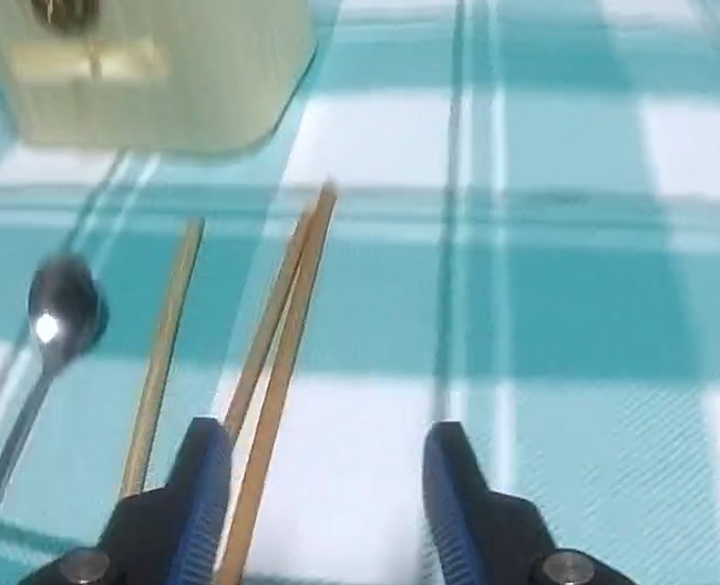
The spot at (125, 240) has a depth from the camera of 291 mm.
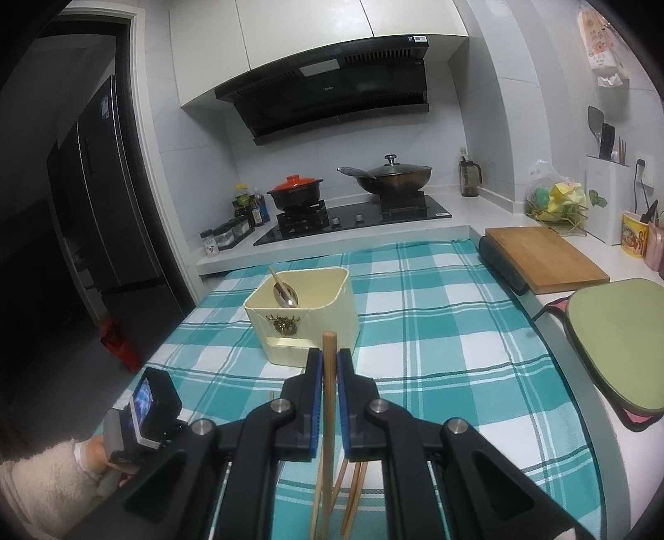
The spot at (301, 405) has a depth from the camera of 75 mm.
